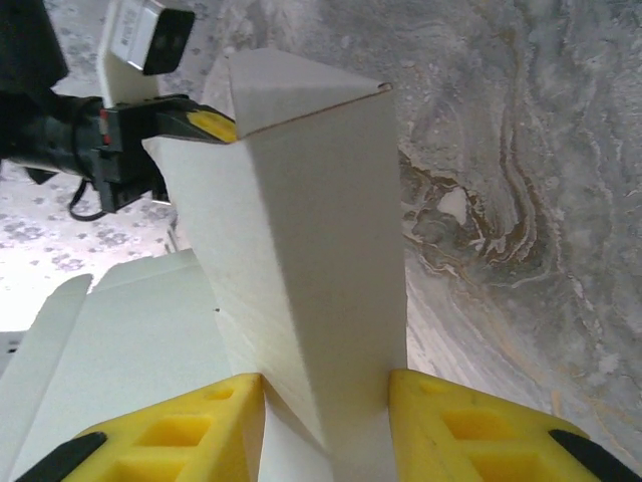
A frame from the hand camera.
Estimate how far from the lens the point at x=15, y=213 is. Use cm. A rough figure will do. approx. 61 cm
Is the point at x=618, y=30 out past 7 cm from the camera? yes
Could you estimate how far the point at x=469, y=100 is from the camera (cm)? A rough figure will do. approx. 22 cm
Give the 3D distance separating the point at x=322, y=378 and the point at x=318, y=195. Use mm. approx. 38 mm
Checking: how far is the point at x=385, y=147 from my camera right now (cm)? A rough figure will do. approx. 7 cm
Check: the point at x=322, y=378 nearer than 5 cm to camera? no
